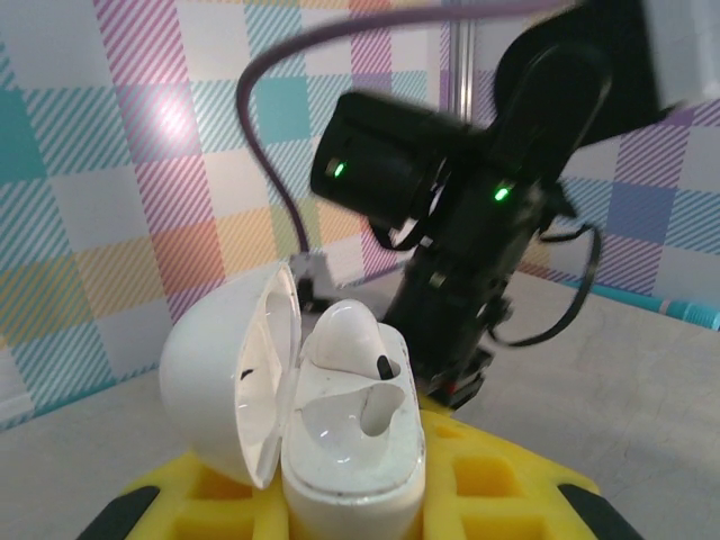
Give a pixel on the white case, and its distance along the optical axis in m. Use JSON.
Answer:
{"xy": [354, 460], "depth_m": 0.060}

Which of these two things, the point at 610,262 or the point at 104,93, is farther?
the point at 610,262

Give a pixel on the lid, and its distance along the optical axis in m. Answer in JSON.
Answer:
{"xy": [225, 383], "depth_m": 0.055}

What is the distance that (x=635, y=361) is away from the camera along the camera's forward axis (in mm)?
533

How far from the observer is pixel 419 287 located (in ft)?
0.80

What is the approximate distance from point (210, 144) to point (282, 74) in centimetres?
14.8

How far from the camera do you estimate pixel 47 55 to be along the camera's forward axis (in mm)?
454

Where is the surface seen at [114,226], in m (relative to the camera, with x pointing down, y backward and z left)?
(-0.054, -0.531, 0.289)

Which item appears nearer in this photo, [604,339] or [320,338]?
[320,338]

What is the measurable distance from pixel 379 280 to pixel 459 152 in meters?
0.58

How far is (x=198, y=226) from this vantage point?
59.9 cm

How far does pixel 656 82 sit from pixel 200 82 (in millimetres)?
518

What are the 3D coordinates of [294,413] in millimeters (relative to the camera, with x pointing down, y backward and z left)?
(21, -67, 9)

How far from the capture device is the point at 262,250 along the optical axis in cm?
67.3

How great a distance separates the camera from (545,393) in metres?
0.49

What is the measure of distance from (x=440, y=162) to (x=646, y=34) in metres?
0.10

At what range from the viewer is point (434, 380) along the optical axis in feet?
0.76

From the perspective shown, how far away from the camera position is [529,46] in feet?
0.61

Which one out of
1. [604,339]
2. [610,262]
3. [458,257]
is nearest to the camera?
[458,257]
